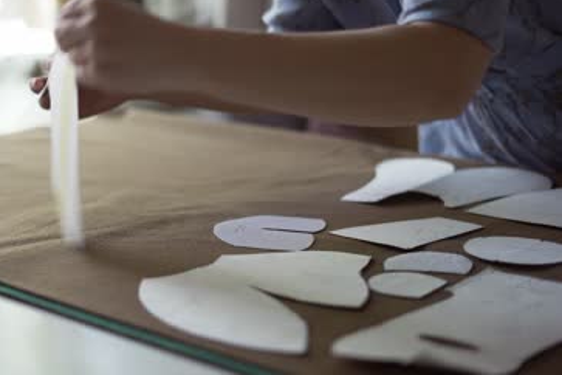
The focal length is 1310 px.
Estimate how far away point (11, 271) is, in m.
1.181
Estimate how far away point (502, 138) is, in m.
1.698
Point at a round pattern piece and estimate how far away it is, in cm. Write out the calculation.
Pixel: (406, 284)
Opposite edges: (369, 284), (443, 285)
Apparent size = √((443 - 369)² + (285 - 284)²) = 74 px
Actual size ≈ 6.5 cm
Depth = focal length × actual size / apparent size = 1310 × 6.5 / 74 = 115.1 cm
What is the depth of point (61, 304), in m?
1.114
